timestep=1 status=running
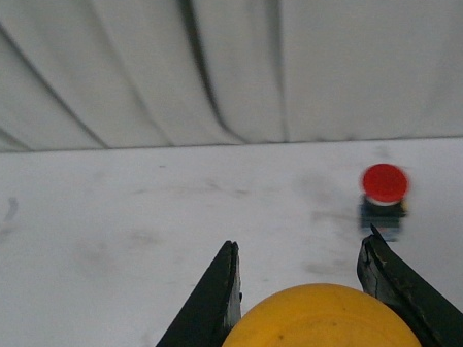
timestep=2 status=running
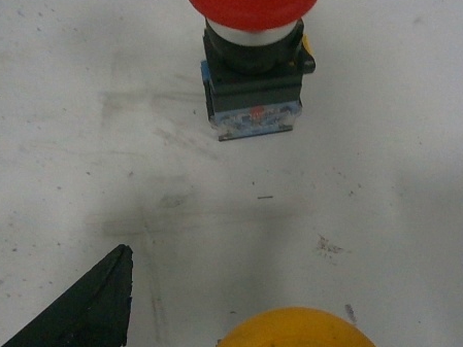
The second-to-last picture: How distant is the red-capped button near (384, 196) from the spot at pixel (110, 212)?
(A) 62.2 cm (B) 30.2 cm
(B) 30.2 cm
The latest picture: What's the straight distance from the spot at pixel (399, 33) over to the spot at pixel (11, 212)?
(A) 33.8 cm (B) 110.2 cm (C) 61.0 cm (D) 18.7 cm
(D) 18.7 cm
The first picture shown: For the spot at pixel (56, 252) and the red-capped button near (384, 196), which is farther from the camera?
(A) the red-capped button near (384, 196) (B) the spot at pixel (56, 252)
(B) the spot at pixel (56, 252)
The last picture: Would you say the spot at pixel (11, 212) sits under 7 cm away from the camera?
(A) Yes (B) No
(B) No
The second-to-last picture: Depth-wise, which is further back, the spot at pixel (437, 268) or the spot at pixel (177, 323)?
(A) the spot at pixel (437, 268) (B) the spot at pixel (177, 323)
(A) the spot at pixel (437, 268)
